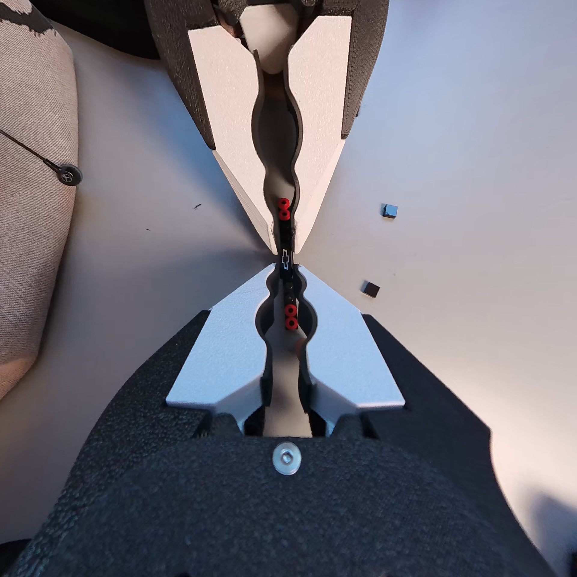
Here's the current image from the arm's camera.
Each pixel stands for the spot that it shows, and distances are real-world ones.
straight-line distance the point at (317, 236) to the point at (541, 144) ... 173mm
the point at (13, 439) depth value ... 152mm
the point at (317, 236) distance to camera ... 167mm
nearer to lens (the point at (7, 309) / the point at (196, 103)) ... the point at (196, 103)
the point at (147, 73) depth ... 188mm
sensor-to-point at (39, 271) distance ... 153mm
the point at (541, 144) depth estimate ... 172mm
